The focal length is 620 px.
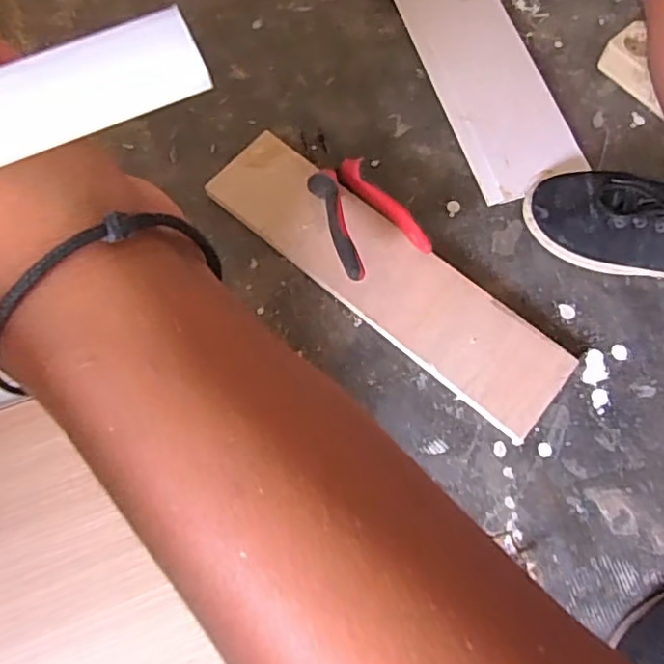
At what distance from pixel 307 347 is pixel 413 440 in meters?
0.133

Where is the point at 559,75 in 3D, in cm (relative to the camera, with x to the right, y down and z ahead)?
(27.0, -30.4, 68.5)

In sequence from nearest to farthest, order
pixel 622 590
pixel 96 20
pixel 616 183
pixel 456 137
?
pixel 622 590
pixel 616 183
pixel 456 137
pixel 96 20

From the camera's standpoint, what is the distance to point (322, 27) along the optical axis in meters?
0.717

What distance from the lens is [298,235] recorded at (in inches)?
24.39

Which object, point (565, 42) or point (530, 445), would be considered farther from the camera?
point (565, 42)

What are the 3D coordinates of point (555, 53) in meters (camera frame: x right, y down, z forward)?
(0.268, -0.334, 0.692)

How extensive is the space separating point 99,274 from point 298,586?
69 millimetres

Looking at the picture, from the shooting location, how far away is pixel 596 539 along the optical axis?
21.00 inches

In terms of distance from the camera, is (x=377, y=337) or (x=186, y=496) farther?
(x=377, y=337)

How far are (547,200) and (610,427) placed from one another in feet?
0.738

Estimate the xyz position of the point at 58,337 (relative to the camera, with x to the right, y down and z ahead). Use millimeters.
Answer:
(-50, 0, 121)

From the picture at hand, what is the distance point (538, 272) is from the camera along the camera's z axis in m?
0.612

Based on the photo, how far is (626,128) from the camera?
655 mm

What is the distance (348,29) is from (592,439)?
1.751ft

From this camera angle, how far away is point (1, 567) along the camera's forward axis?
0.468 m

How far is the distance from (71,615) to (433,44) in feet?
2.152

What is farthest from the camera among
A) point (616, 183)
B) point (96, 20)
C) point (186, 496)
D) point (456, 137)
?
point (96, 20)

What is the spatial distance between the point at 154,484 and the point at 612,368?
548 mm

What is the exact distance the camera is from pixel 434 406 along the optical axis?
58.1 cm

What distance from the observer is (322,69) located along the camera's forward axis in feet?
2.307

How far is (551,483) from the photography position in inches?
21.72

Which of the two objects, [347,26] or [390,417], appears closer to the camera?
[390,417]
